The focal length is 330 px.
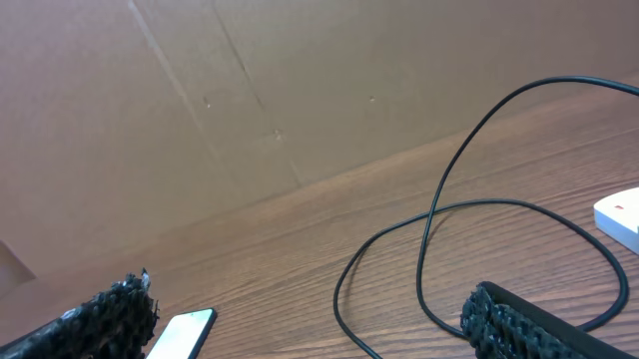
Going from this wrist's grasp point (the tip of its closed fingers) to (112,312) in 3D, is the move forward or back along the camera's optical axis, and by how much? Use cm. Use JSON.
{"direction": "back", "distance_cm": 2.1}

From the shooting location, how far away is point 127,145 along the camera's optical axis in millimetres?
674

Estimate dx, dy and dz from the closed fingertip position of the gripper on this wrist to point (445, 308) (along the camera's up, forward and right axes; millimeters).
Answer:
(-83, 196, 117)

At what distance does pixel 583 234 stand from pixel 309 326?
0.909 feet

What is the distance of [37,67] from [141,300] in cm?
77.0

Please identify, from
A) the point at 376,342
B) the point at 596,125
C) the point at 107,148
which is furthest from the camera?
the point at 107,148

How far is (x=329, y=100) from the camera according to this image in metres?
0.588

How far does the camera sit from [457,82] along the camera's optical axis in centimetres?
54.9

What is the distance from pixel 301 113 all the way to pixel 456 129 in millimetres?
284

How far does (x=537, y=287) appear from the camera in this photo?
27.1cm

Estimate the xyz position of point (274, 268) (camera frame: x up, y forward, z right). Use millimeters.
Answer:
(-128, 456, -60)

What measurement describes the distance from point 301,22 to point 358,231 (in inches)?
14.12

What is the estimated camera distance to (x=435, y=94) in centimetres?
56.2

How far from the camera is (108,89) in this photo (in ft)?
2.057

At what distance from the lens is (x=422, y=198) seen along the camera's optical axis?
0.451 metres

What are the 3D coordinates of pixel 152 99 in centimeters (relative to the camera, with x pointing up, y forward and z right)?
(15.3, 62.6, -31.9)

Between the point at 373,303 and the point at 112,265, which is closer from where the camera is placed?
the point at 373,303

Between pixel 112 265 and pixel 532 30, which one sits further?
pixel 112 265

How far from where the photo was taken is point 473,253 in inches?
13.05

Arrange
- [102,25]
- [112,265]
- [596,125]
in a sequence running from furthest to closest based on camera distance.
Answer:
1. [112,265]
2. [102,25]
3. [596,125]

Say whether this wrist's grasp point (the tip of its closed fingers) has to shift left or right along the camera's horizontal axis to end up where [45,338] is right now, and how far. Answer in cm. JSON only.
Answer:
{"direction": "left", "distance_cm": 4.9}

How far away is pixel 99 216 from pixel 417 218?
2.398 feet

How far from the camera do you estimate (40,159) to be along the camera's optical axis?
709mm

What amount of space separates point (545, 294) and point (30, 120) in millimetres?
912

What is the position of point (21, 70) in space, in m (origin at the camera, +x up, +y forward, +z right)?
(0.211, 0.627, -0.576)

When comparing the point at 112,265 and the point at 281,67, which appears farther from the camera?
the point at 112,265

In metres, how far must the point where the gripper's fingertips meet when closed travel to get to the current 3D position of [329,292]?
0.291
